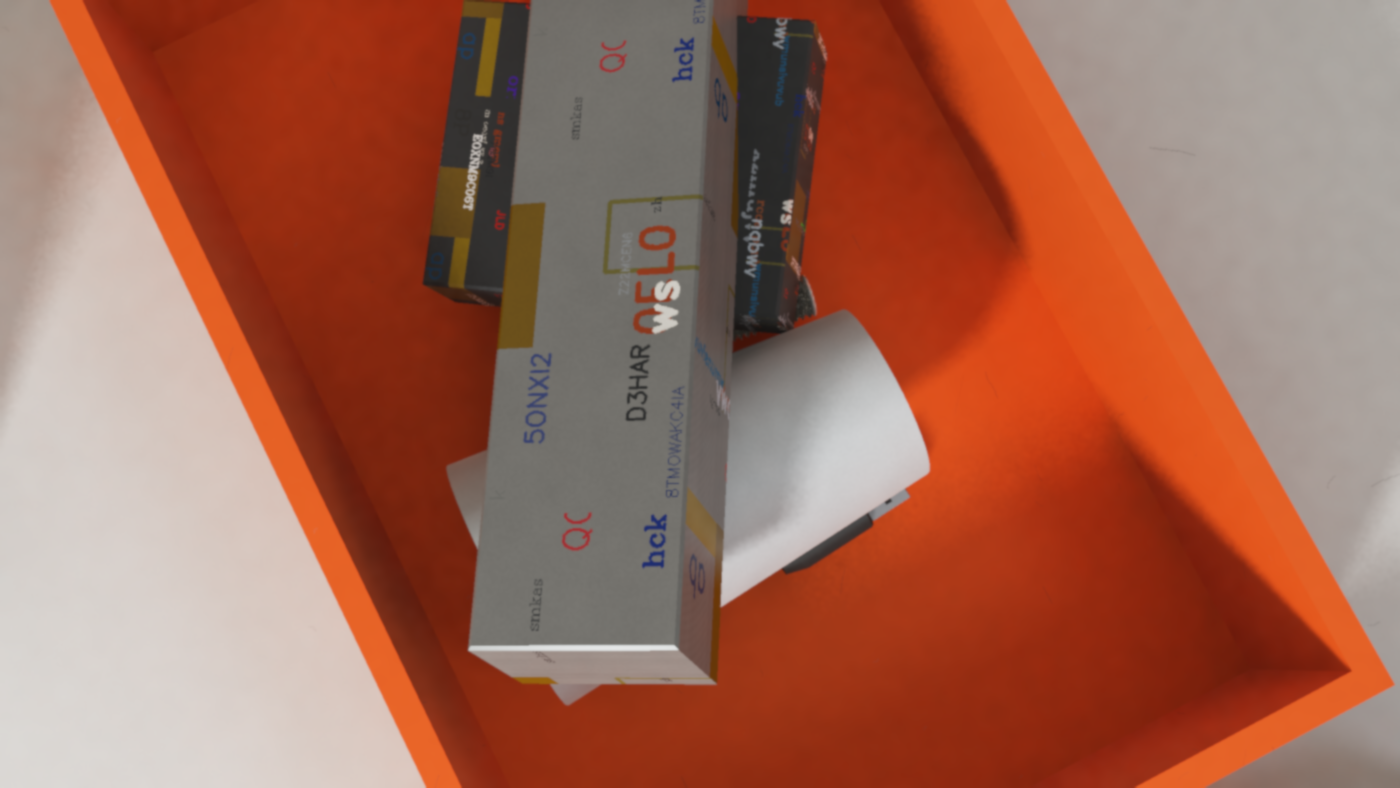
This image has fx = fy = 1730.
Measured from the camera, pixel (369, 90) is 19 in away.
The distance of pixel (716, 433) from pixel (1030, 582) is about 5 in.
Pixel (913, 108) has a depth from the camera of 19 in.
